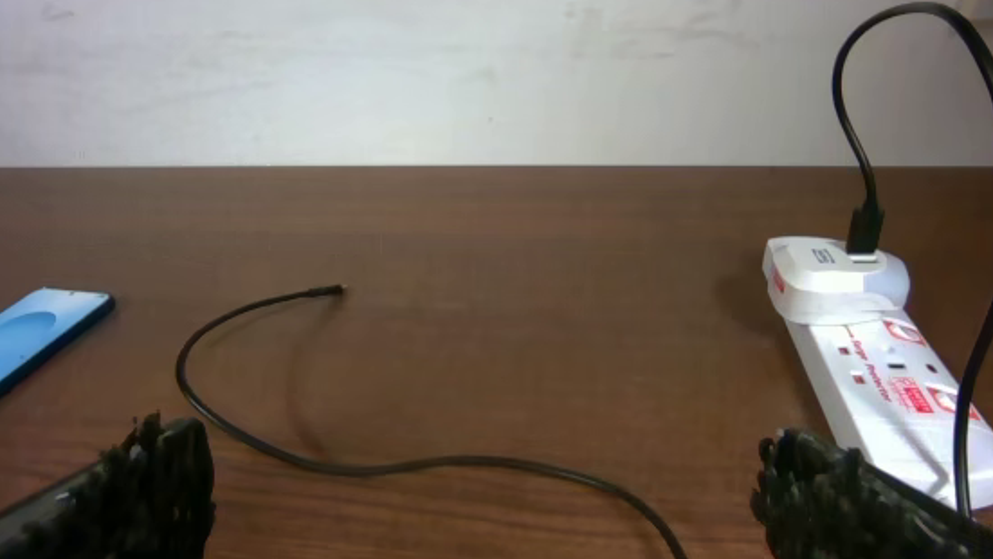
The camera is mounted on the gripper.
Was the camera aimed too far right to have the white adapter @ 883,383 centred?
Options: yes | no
no
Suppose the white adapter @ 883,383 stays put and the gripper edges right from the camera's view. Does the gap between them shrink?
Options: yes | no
yes
